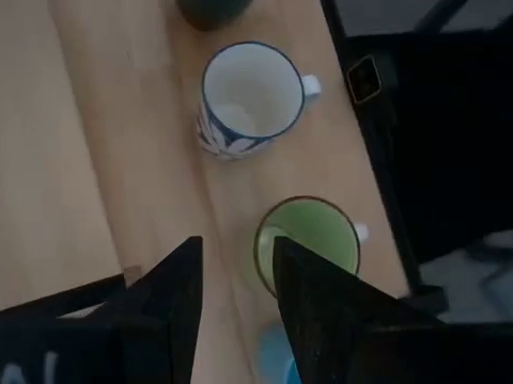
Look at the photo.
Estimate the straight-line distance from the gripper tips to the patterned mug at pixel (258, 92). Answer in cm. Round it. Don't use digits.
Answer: Twenty-one centimetres.
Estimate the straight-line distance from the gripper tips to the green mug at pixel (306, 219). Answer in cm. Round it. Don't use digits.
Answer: Nineteen centimetres.
